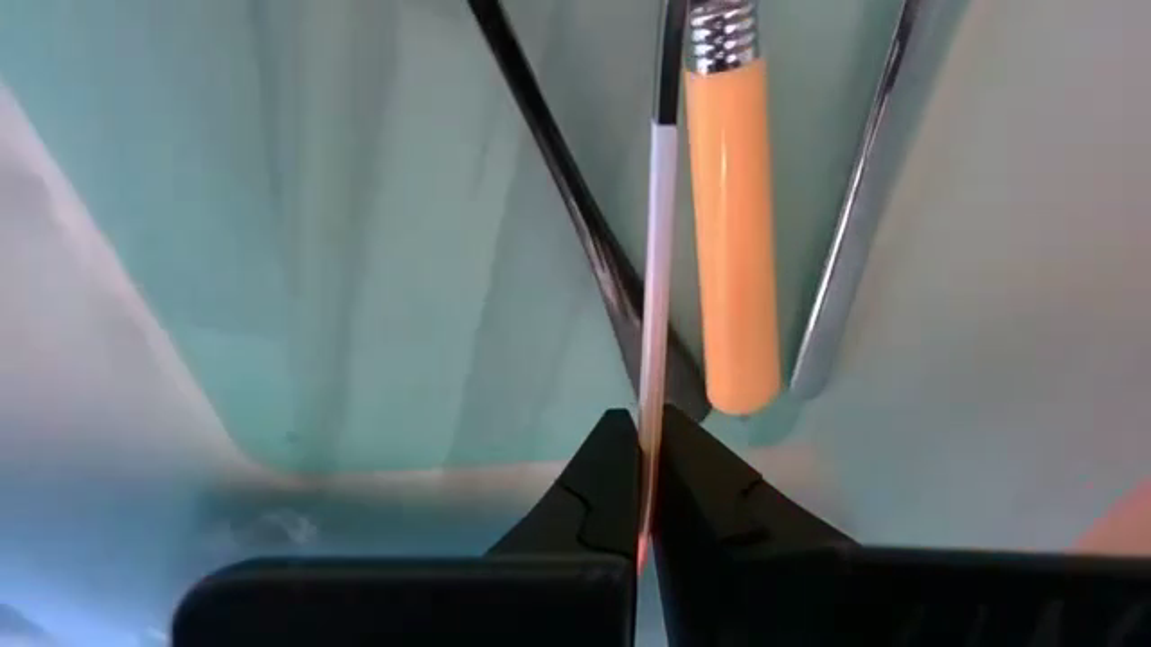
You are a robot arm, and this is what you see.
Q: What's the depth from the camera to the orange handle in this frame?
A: roughly 10cm
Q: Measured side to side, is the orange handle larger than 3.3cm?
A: no
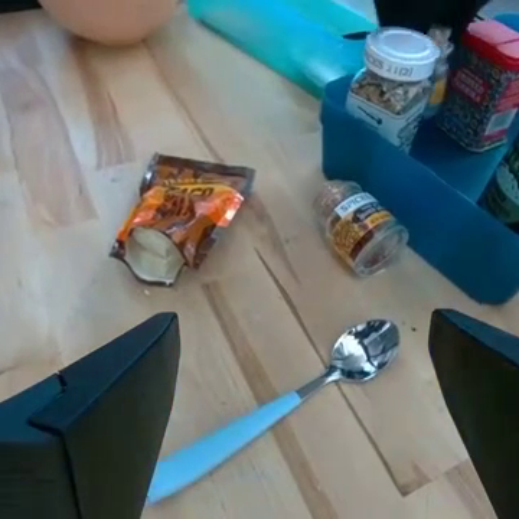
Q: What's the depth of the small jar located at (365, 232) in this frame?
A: roughly 28cm
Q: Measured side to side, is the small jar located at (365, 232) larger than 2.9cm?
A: yes
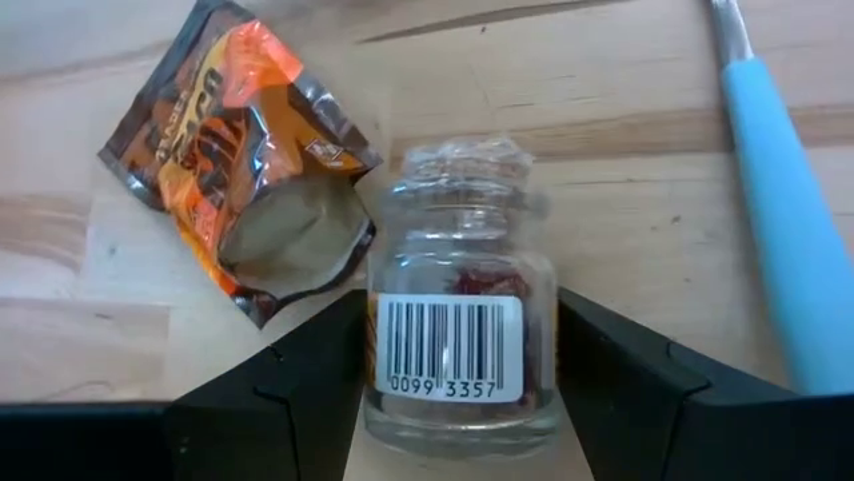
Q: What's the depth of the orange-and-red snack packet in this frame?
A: roughly 10cm
